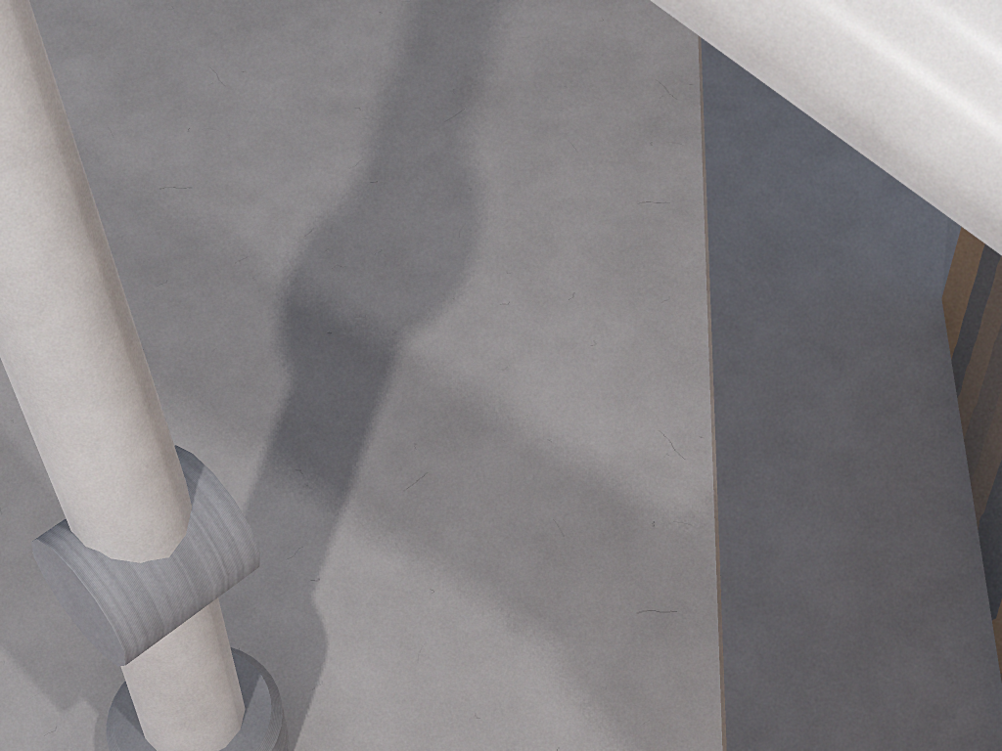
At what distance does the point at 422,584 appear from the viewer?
0.77 metres

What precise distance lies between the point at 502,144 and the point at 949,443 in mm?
879

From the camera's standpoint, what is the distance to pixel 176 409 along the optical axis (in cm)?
83.8

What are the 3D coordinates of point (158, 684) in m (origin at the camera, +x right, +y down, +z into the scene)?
(-0.126, 0.114, 0.631)

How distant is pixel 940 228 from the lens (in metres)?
1.89

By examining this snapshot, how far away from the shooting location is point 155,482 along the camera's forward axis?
1.832ft

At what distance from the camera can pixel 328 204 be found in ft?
3.05

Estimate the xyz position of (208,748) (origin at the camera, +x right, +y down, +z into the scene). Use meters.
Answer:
(-0.115, 0.147, 0.673)

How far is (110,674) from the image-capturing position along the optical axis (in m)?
0.74

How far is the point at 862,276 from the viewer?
184.4cm

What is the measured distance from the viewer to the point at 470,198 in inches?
36.73

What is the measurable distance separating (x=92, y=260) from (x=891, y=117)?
0.28 m

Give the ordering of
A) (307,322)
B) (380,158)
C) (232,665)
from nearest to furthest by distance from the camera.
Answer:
(232,665) < (307,322) < (380,158)

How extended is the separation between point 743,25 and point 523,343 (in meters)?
0.58

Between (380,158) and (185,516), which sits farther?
(380,158)

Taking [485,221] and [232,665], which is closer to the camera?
[232,665]

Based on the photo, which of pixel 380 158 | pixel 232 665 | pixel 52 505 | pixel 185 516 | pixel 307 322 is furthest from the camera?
pixel 380 158

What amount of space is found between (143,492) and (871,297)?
137.2cm

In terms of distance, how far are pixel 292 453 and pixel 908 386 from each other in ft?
3.47

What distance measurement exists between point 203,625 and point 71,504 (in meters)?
0.08

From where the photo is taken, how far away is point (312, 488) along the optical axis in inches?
31.72

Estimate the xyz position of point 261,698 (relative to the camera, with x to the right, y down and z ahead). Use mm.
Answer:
(-97, 131, 693)

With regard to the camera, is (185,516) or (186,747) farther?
(186,747)
